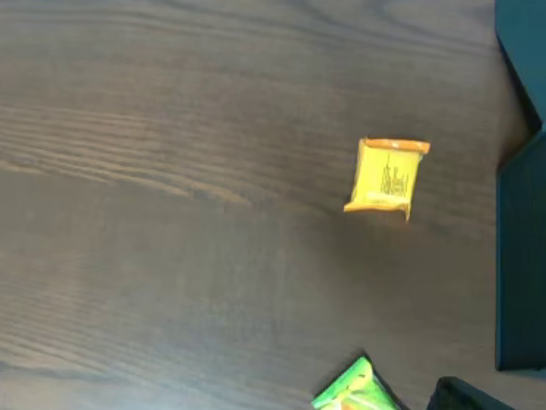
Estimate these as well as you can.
From the green packet located at (354, 401), which vertical direction in the image leads to the yellow Apollo packet located at (391, 157)? Say up or down. Answer: up
Which side of the frame must the green packet located at (354, 401) be shifted toward so it is in line with the gripper? Answer: left
is the yellow Apollo packet located at (391, 157) on the right or left of the robot hand in this shot? Answer: right
